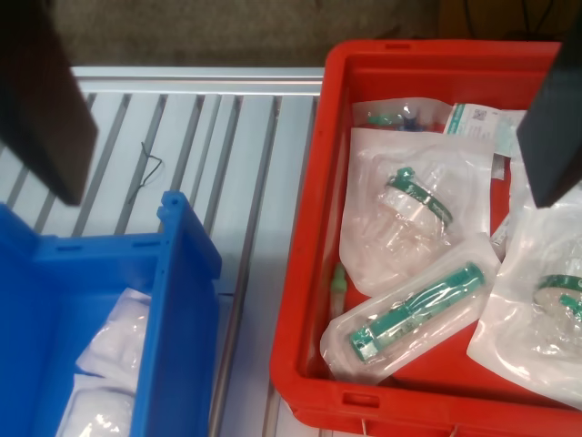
> I want the one farther from the camera, the point at (321, 417) or the point at (85, 56).
a. the point at (321, 417) b. the point at (85, 56)
b. the point at (85, 56)
> I want to know how far the blue box at pixel (187, 263) is from the camera.
a. 14.7 in b. 46.0 in c. 8.3 in d. 26.0 in
a. 14.7 in
> What distance is there between the blue box at pixel (187, 263) and the point at (225, 52)?
a. 67.4 in b. 44.9 in c. 30.0 in
a. 67.4 in
> The point at (248, 64) — depth?
a. 163.1 in b. 75.9 in c. 35.3 in
b. 75.9 in
> The point at (507, 153) is how far from the point at (474, 312)?
a. 3.8 in b. 5.5 in
b. 5.5 in
> Find which of the point at (145, 206) and the point at (225, 52) lies farther from the camera.
a. the point at (225, 52) b. the point at (145, 206)
a. the point at (225, 52)
> What is the distance between the camera and the point at (507, 153)?
a. 17.9 in b. 8.9 in
a. 17.9 in
